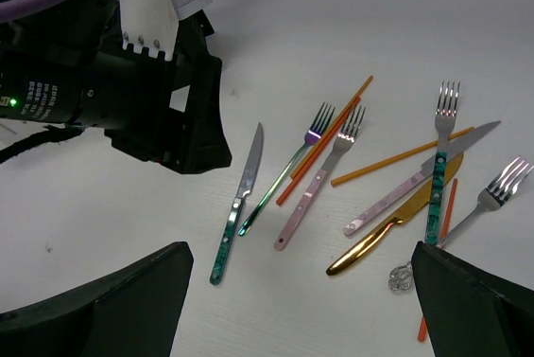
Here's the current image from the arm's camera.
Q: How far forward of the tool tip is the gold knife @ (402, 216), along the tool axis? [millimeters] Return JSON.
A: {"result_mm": 181}
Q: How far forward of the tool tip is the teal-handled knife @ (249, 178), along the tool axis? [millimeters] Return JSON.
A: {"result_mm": 264}
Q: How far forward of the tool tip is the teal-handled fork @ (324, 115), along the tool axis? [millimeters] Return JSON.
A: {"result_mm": 339}
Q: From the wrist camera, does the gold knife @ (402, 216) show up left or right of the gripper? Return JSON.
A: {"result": "right"}
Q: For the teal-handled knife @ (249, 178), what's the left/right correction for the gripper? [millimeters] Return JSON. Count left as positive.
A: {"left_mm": 69}
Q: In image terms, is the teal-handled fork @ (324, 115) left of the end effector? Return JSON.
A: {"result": false}
